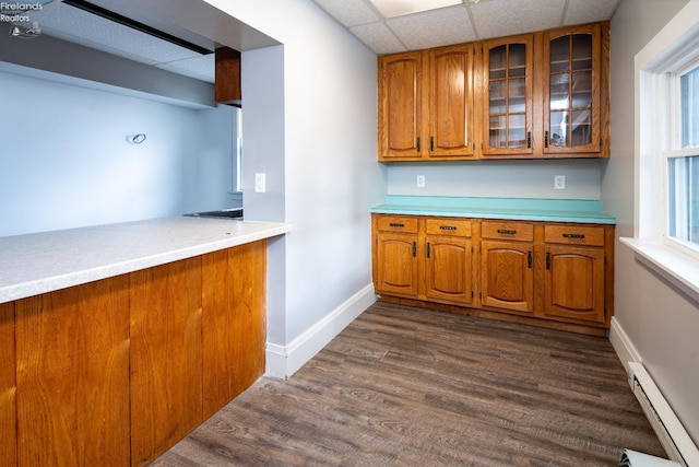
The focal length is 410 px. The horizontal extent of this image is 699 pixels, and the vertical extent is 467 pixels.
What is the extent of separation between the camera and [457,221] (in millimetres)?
3213

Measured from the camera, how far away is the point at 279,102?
221 centimetres

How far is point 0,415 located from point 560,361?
2625 mm

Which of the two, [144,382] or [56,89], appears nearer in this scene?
[144,382]

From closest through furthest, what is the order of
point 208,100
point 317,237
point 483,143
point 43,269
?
point 43,269
point 317,237
point 483,143
point 208,100

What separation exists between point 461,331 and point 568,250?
948 mm

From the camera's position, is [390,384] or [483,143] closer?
[390,384]

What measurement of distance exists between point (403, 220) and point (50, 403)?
264 cm

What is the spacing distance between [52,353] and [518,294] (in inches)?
112

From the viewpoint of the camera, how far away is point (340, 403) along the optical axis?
6.61ft

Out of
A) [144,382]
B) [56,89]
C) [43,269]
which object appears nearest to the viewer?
[43,269]

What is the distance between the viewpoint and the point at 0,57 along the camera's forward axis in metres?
3.15

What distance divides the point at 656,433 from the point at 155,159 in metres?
5.14

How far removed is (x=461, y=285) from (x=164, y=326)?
2.30m

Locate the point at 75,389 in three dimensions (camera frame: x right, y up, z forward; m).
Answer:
(-0.89, -0.51, 1.31)

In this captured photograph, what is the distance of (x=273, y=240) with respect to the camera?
7.50 feet

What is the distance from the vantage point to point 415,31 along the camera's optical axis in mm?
2979

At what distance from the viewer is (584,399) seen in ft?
6.63

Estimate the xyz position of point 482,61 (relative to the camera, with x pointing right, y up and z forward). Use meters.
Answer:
(1.04, 1.34, 3.18)

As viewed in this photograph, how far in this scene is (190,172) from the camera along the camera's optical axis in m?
5.33

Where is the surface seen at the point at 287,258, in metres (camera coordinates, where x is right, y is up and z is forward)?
(-0.35, -0.14, 2.28)

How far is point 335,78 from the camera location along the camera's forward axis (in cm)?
279

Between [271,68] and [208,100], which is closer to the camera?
[271,68]
